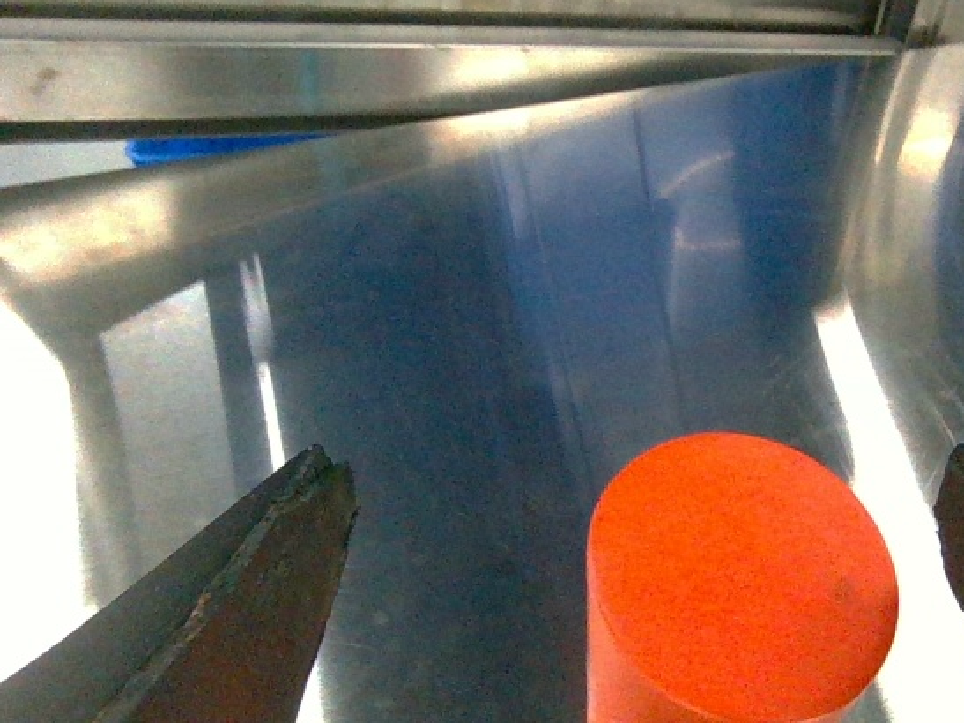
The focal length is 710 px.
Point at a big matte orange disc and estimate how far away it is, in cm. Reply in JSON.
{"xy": [742, 581], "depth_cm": 9.7}
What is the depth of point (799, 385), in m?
0.252
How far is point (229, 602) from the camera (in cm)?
7.0
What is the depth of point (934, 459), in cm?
22.8
